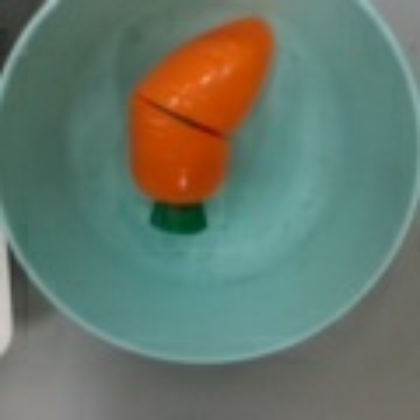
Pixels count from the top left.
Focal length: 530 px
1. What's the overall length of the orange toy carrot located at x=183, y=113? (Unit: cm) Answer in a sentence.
The length of the orange toy carrot located at x=183, y=113 is about 5.8 centimeters.
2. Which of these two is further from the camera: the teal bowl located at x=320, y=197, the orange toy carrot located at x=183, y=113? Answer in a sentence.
Of the teal bowl located at x=320, y=197 and the orange toy carrot located at x=183, y=113, the camera is farther from the teal bowl.
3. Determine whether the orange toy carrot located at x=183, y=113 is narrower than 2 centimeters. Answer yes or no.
No.
